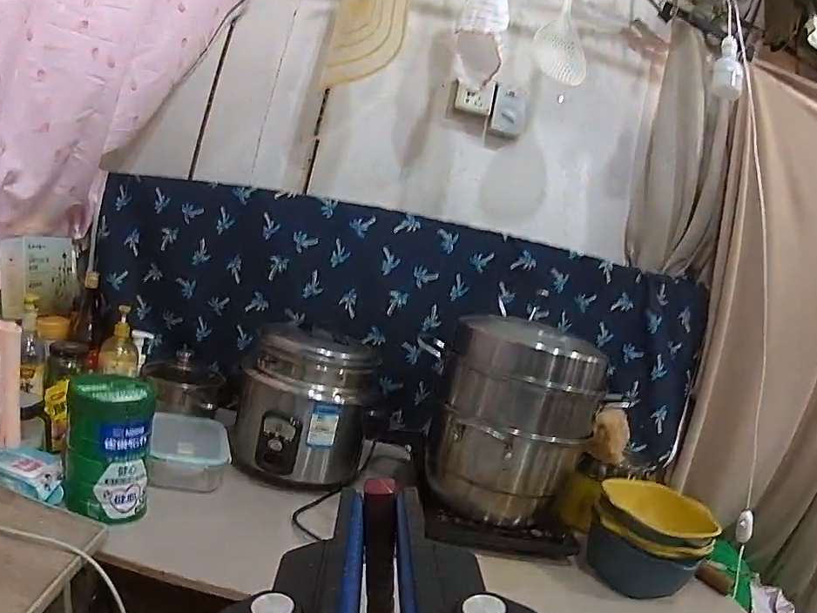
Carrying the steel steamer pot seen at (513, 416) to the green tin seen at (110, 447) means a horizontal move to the left in the frame.
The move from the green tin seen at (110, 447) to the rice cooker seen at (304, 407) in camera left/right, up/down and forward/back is 223 millimetres right, 34 millimetres up and 254 millimetres forward.
